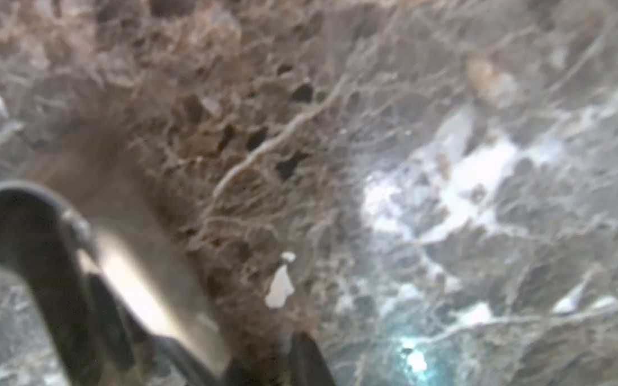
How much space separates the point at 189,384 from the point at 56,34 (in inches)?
2.71

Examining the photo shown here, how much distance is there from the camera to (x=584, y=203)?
0.09 m

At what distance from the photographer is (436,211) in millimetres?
88

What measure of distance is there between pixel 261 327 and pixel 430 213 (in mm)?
47

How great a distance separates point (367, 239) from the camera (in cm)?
8.8

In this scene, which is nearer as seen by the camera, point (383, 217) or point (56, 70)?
point (56, 70)

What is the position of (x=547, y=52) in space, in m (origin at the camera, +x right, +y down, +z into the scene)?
(0.044, -0.025, 0.076)

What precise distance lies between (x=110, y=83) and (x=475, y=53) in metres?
0.07

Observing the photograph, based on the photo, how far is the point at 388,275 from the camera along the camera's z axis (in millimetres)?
93

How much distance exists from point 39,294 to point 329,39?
0.08 meters

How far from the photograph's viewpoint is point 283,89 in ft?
0.23

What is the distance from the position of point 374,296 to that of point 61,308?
0.239 ft

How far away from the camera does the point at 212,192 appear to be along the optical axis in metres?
0.08

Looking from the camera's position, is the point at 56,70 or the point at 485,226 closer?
the point at 56,70

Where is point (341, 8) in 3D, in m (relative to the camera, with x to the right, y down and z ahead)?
(0.006, -0.031, 0.066)

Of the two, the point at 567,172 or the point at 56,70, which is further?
the point at 567,172

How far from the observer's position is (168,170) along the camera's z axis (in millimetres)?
75

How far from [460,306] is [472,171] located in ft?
0.11

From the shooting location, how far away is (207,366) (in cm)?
8.2

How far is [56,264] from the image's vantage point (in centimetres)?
8.0

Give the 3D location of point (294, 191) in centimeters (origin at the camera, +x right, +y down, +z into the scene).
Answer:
(-0.3, -0.1, 8.1)
